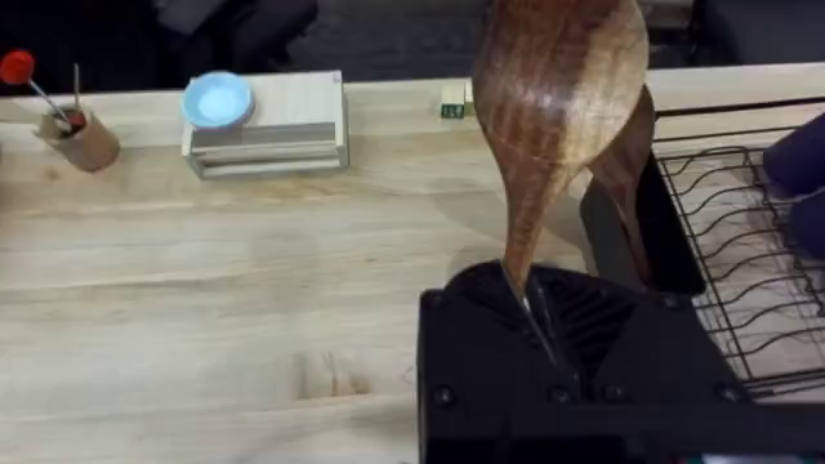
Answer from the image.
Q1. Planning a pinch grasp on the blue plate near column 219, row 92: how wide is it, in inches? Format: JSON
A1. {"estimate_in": 3.1}

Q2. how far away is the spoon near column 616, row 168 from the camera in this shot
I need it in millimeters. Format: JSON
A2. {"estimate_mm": 400}

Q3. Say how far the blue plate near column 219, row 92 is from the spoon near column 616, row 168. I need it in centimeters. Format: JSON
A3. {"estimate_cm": 44.1}

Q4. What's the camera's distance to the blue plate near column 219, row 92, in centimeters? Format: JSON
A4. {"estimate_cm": 55.2}

